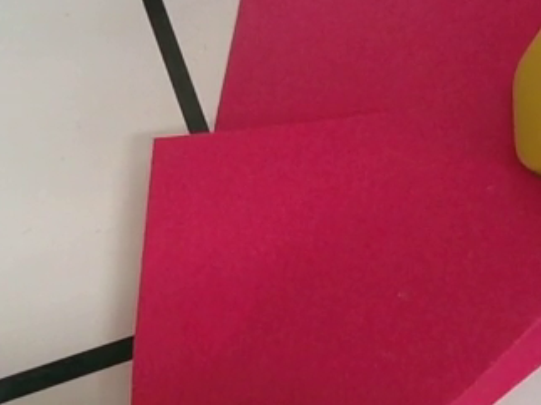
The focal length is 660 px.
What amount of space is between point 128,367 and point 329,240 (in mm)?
41

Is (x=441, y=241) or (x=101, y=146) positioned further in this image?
(x=101, y=146)

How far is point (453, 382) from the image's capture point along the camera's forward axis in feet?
0.325

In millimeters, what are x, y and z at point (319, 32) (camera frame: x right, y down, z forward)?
(9, -33, 131)

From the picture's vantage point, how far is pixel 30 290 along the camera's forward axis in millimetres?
115

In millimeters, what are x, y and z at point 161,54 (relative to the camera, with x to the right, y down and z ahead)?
(-21, -29, 134)

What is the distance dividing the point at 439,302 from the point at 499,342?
11 mm

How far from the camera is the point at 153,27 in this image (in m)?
0.136

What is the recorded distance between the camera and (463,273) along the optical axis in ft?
0.335

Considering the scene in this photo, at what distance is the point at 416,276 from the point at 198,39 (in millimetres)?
67

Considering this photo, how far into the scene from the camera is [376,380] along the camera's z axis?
0.102 m

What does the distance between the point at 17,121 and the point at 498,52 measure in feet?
0.286

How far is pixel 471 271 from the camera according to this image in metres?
0.102

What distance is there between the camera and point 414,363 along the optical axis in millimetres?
101

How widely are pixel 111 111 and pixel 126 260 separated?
0.029 meters

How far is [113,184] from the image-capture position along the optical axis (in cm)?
12.4

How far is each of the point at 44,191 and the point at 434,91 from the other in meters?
0.072

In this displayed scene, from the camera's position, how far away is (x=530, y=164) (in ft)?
0.283

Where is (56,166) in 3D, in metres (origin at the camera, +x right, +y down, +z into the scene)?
(-0.039, -0.006, 0.123)

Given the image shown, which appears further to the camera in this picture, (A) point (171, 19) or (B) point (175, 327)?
(A) point (171, 19)
